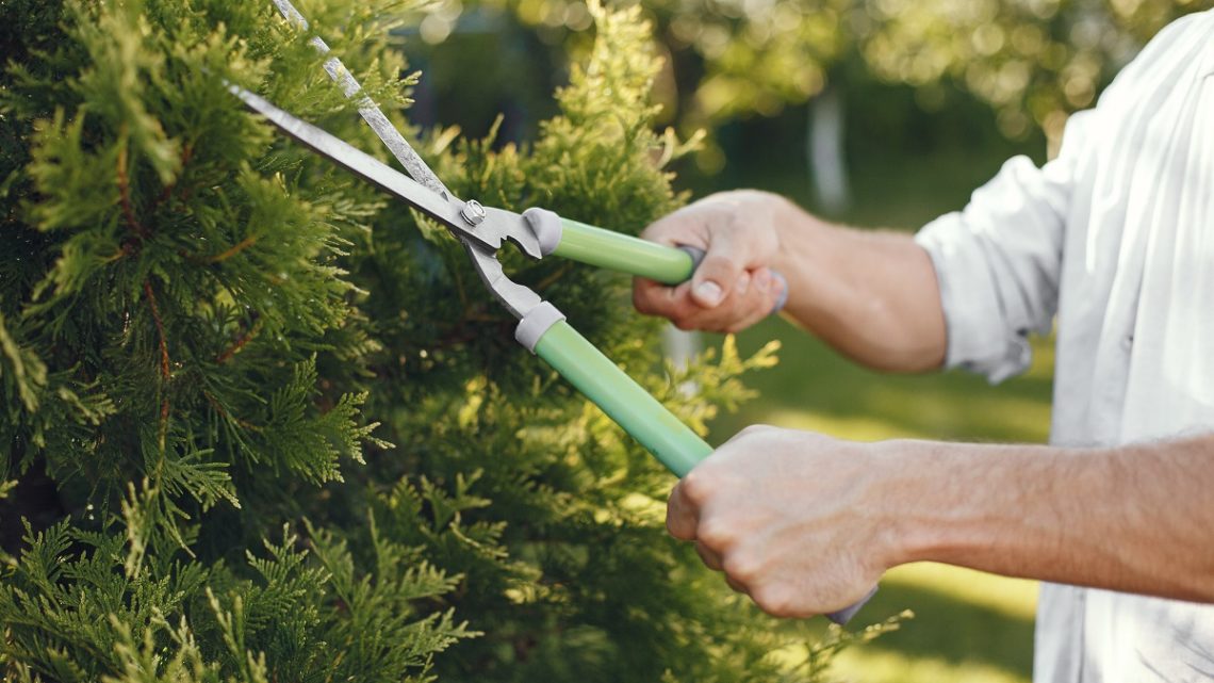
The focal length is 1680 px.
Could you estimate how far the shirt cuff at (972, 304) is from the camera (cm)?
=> 136.5 cm
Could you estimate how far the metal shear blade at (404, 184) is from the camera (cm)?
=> 102.7 cm
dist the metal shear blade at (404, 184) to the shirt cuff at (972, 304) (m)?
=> 0.544 m
